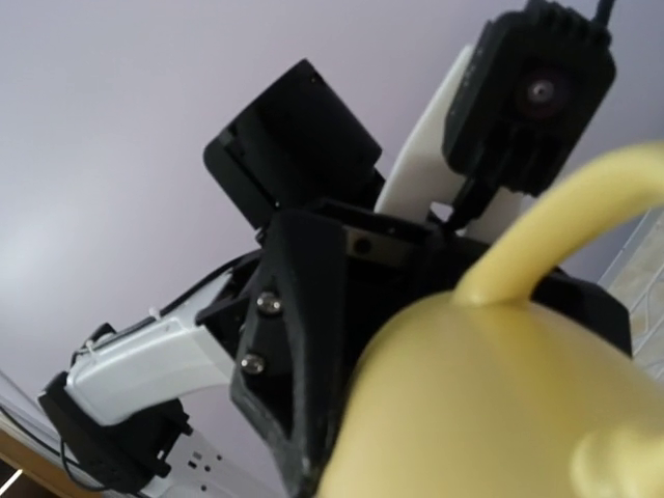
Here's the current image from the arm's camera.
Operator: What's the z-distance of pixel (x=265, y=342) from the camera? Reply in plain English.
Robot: Pixel (x=265, y=342) sits about 16.1 centimetres away.
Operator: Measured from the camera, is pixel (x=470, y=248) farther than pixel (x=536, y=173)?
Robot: Yes.
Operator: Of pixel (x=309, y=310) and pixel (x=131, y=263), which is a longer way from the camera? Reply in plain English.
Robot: pixel (x=131, y=263)
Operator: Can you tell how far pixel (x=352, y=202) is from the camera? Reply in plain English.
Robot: The camera is 24.6 centimetres from pixel (x=352, y=202).
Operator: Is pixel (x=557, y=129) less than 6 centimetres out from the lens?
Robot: No.
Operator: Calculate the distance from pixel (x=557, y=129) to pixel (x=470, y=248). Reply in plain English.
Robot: approx 4.9 centimetres
